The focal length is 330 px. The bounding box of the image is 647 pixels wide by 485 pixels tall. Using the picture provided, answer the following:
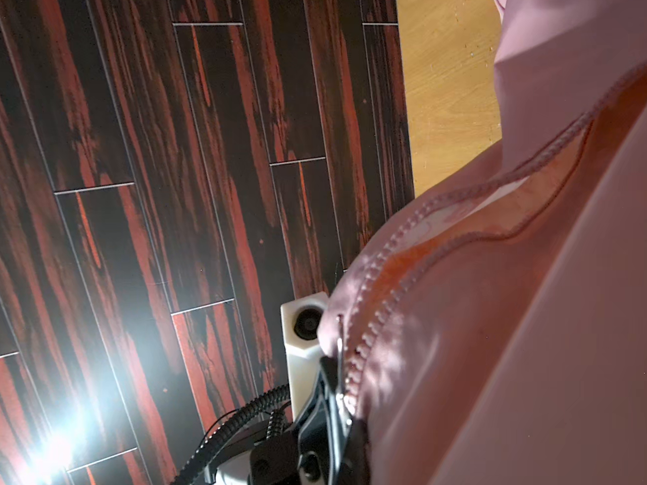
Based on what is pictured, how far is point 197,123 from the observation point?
2.036 ft

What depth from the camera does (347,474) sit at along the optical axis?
0.230 ft

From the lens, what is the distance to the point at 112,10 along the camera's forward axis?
22.60 inches

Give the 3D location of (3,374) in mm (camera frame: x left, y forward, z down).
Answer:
(519, 622, 205)

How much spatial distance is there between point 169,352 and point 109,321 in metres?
0.111

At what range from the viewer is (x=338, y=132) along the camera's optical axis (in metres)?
0.677

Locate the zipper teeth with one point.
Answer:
(369, 328)

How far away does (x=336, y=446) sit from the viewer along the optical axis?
3.94 inches

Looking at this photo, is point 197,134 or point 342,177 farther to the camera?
point 342,177

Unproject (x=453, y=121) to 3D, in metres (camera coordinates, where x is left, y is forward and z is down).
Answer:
(-0.202, 0.485, -0.172)

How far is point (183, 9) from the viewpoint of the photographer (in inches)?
23.28

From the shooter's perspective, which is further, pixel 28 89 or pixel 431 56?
pixel 28 89

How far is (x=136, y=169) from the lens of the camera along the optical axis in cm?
61.3

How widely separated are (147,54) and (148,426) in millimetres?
629

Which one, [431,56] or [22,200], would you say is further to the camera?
[22,200]

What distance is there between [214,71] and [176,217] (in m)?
0.250

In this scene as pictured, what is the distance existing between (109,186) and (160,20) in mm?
270

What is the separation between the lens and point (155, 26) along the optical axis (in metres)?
0.587
